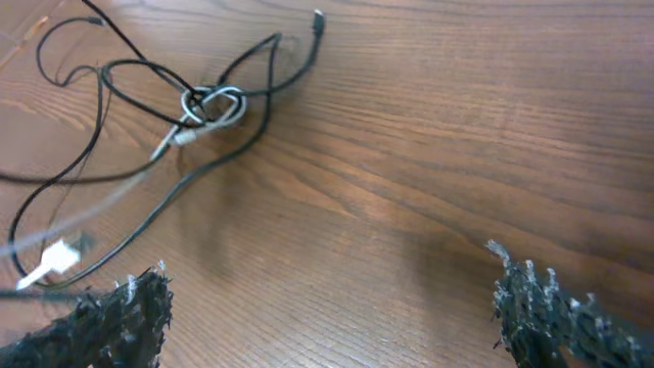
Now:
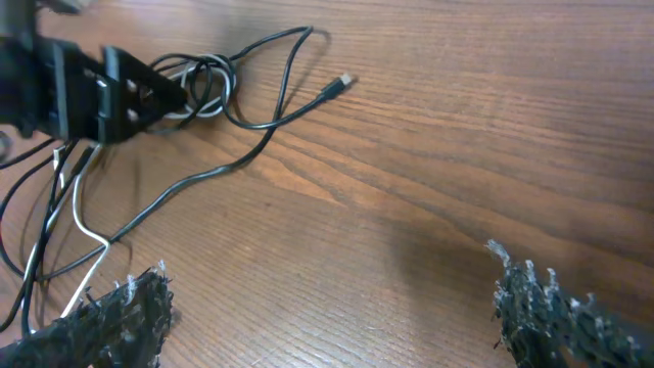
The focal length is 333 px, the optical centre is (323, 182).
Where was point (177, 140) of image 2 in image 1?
[192, 153]
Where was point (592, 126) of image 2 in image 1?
[604, 137]
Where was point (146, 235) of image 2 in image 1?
[160, 245]
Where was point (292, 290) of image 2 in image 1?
[305, 302]
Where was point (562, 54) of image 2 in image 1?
[573, 65]
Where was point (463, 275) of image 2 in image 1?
[476, 287]
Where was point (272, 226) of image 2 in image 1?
[284, 237]
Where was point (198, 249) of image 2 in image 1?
[212, 260]
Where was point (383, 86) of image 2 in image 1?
[393, 98]
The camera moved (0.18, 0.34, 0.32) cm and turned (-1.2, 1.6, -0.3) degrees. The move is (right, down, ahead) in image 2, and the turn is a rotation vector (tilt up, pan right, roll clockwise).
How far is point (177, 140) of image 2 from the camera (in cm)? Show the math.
In image 1: (192, 153)
Lens distortion: small
With the camera's turn undone = (192, 153) rotated by (1.2, -1.6, 0.3) degrees = (181, 145)
Shift in y = 145 - 140 = 5 px, too small to triangulate
Depth by eye ≈ 32.4 cm
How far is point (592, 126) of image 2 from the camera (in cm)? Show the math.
In image 1: (604, 137)
Lens distortion: small
With the camera's turn undone = (604, 137) rotated by (1.2, -1.6, 0.3) degrees = (589, 132)
Shift in y = 132 - 126 = 6 px, too small to triangulate
Depth by eye ≈ 20.0 cm
